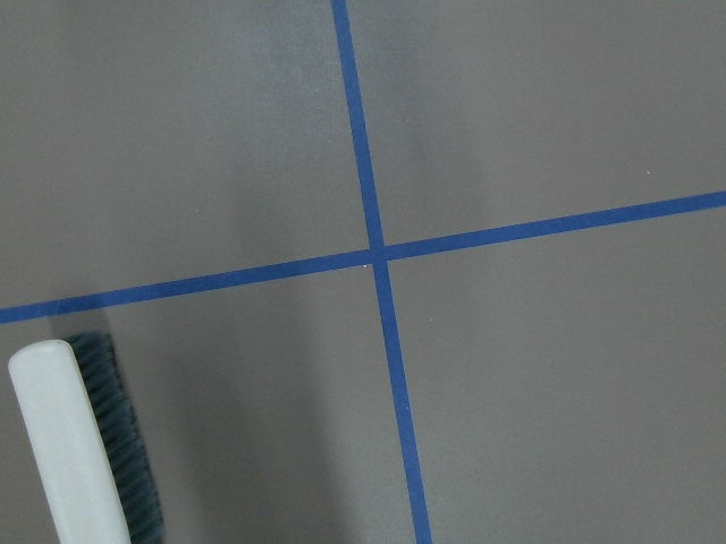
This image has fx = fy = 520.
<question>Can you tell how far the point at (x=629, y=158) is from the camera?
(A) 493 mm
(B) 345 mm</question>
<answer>B</answer>
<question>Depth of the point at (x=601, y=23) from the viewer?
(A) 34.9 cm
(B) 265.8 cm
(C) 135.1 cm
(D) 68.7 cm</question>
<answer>A</answer>
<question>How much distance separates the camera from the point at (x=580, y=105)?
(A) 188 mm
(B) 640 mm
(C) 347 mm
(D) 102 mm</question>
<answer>C</answer>
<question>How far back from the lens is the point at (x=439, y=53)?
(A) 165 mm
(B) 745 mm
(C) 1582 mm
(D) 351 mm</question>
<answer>D</answer>
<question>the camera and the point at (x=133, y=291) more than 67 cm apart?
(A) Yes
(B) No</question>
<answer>B</answer>
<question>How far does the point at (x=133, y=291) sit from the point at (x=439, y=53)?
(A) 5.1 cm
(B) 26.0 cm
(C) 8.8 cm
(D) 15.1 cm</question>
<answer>B</answer>
